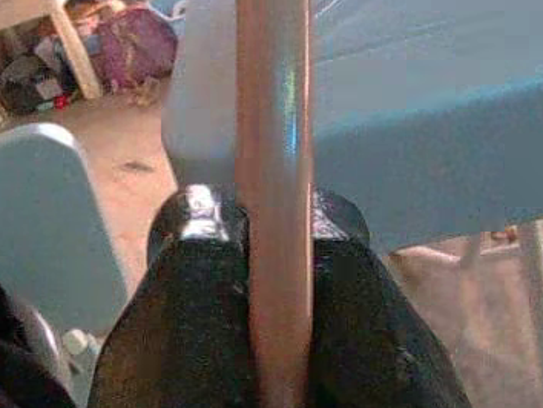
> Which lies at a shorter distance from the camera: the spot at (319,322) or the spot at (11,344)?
spot at (319,322)
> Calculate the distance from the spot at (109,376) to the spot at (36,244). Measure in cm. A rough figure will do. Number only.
42
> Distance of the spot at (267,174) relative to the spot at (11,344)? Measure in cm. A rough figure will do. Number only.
31
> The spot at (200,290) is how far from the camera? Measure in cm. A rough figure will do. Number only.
6
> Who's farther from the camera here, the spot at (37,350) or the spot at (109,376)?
spot at (37,350)
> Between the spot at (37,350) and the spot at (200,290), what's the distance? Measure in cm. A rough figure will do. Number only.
31
